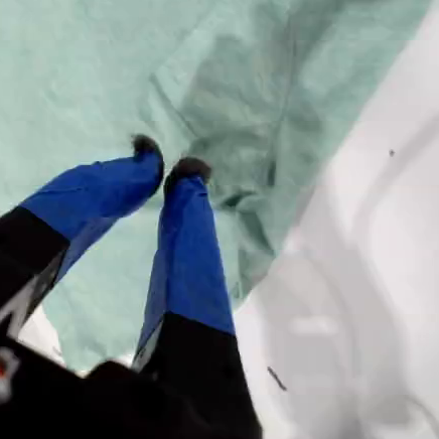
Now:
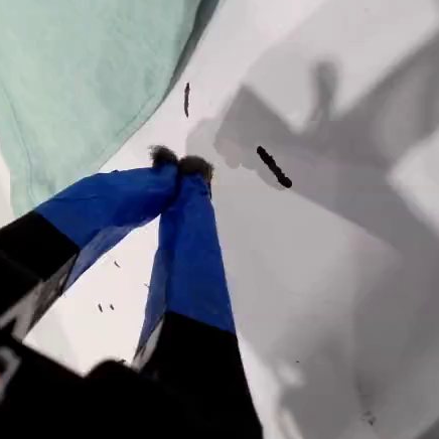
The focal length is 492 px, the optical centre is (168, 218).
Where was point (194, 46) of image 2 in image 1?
[266, 281]
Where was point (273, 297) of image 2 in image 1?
[299, 412]
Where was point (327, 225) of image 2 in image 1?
[335, 382]
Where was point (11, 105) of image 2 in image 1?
[99, 264]
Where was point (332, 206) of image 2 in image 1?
[339, 375]
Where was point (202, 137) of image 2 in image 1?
[265, 326]
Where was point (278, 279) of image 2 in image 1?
[304, 403]
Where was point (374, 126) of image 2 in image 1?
[363, 345]
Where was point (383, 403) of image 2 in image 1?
out of view
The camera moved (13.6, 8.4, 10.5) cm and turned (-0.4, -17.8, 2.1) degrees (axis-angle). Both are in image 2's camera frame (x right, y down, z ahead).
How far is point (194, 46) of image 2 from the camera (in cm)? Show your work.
Same point in image 1: (266, 281)
Lens distortion: small
With the camera's turn undone = (266, 281) rotated by (0.4, 17.8, -2.1) degrees = (444, 278)
Parallax in x = 444 - 194 = 250 px
Pixels from centre = 444 - 168 = 276 px
Depth = (focal length * move right - pixels from centre * move ahead) / parallax = (492 * 13.6 - 276 * 10.5) / 250 = (6691.2 - 2898) / 250 = 3793.2 / 250 = 15.2 cm
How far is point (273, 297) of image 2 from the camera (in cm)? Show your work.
Same point in image 1: (299, 412)
Lens distortion: small
With the camera's turn undone = (299, 412) rotated by (0.4, 17.8, -2.1) degrees = (492, 428)
Parallax in x = 492 - 273 = 219 px
Pixels from centre = 492 - 168 = 324 px
Depth = (focal length * move right - pixels from centre * move ahead) / parallax = (492 * 13.6 - 324 * 10.5) / 219 = (6691.2 - 3402) / 219 = 3289.2 / 219 = 15.0 cm
